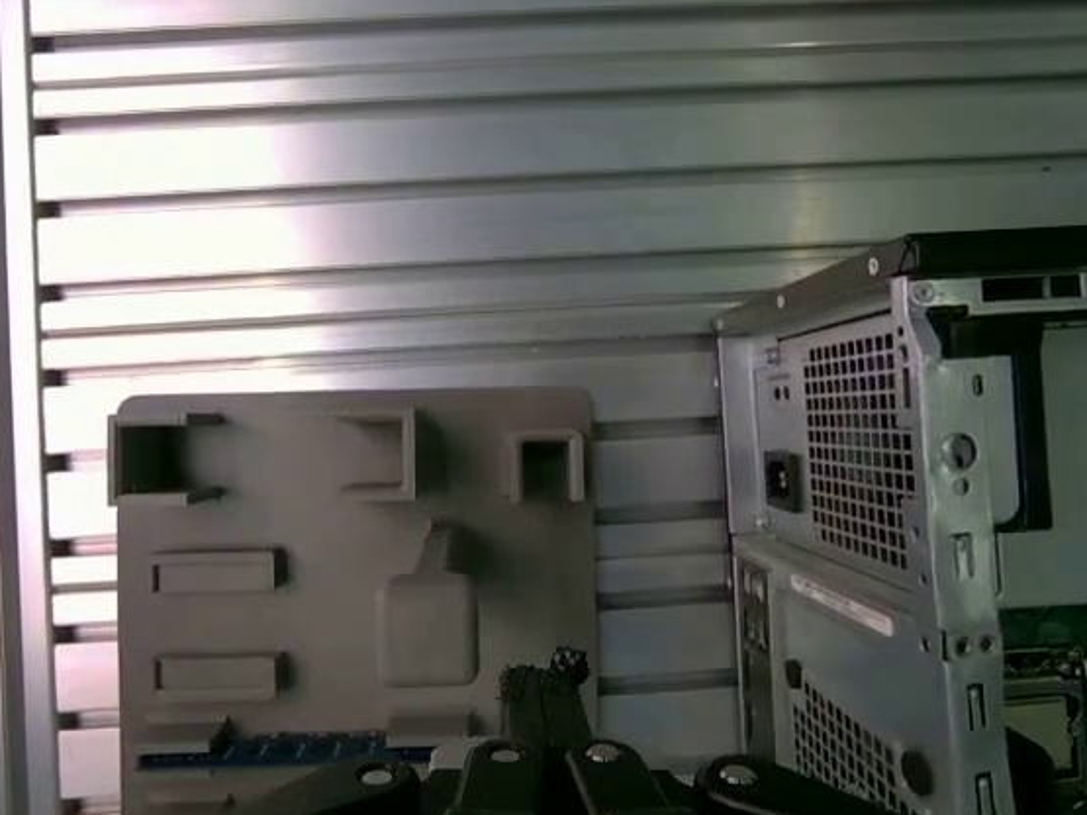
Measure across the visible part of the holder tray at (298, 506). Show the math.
Actual size ≈ 22.0 cm
Edge pixels: (117, 622), (599, 602)
Apparent size = √((599 - 117)² + (622 - 602)²) = 482 px
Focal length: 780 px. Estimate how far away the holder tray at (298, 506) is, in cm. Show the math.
Distance = focal length · actual size / apparent size = 780 · 22.0 / 482 = 35.6 cm
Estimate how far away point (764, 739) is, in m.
0.32
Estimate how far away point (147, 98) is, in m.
0.36
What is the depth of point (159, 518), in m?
0.35
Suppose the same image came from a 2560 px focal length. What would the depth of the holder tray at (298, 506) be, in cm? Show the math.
Distance = focal length · actual size / apparent size = 2560 · 22.0 / 482 = 116.8 cm
